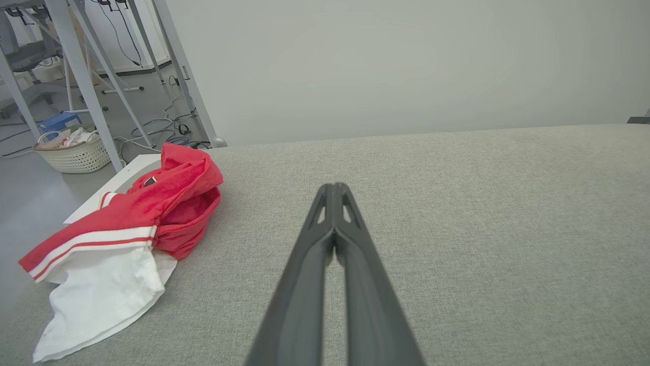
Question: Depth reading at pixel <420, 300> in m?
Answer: 0.220 metres

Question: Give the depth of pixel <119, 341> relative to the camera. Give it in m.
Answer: 0.214 metres

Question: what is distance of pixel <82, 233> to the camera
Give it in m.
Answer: 0.237 metres

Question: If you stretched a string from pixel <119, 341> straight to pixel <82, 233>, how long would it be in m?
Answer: 0.110 metres

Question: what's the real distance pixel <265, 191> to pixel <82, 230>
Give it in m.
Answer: 0.196 metres

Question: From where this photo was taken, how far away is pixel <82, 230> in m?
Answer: 0.240 metres

